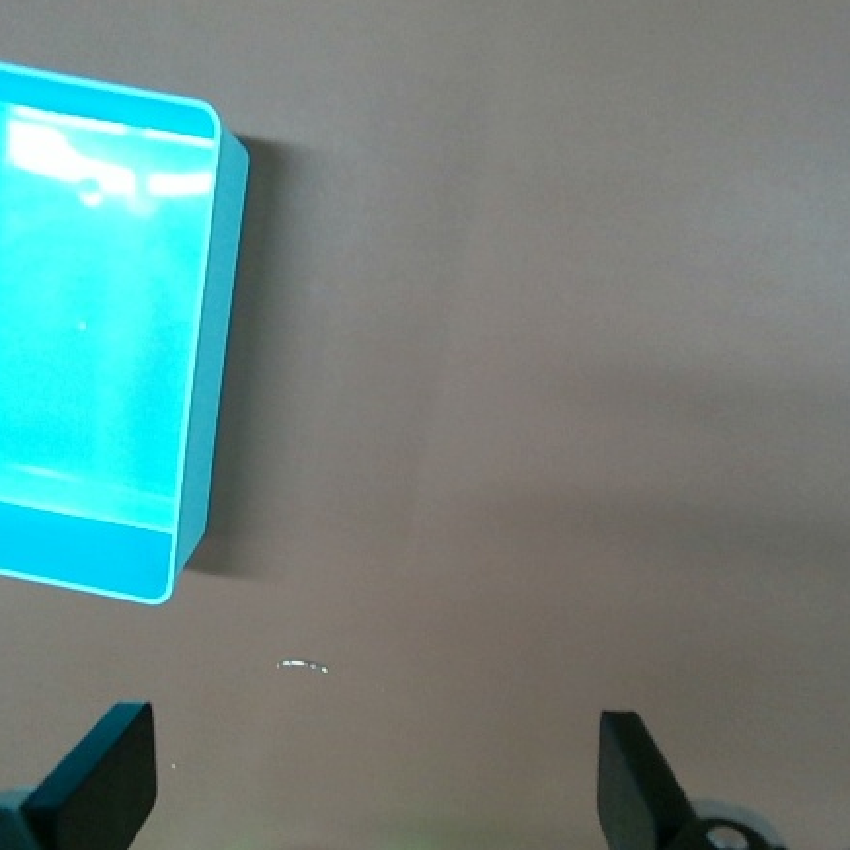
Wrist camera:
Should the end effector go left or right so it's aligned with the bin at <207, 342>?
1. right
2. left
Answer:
2
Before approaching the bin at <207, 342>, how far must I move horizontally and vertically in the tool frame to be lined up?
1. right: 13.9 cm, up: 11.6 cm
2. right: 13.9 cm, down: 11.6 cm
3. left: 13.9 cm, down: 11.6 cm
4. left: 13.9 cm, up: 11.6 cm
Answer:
4
